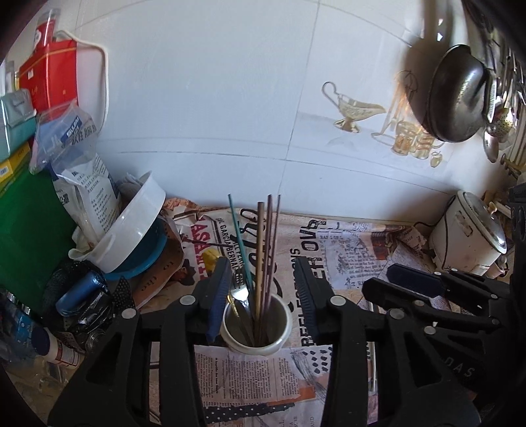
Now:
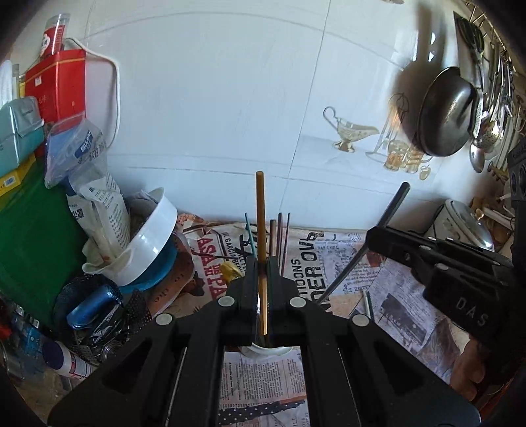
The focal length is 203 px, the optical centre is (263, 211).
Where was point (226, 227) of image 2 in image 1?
[220, 213]
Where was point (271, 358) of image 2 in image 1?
[259, 356]
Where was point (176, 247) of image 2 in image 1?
[166, 233]
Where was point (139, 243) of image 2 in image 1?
[120, 229]
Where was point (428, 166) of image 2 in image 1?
[440, 153]
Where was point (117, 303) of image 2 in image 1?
[103, 290]
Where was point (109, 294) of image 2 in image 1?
[95, 281]
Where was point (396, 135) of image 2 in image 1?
[404, 116]
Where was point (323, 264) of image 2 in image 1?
[325, 254]
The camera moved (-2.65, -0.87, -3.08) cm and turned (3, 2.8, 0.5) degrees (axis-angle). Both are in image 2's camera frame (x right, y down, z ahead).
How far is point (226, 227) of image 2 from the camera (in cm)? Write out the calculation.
Same point in image 1: (220, 213)
Lens distortion: small
Without the rotation = (220, 213) rotated by (-3, -2.8, -0.5) degrees = (209, 224)
Parallax in x = 209 - 226 = -17 px
Pixels from centre = 209 - 263 = -54 px
Depth = (focal length * move right - pixels from centre * move ahead) / parallax = (203 * (-2.65) - (-54) * (-3.08)) / (-17) = (-537.95 - 166.32) / (-17) = -704.27 / (-17) = 41.4 cm
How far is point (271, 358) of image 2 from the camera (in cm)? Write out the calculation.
Same point in image 1: (259, 356)
Lens distortion: too large to triangulate
Depth ≈ 27.3 cm
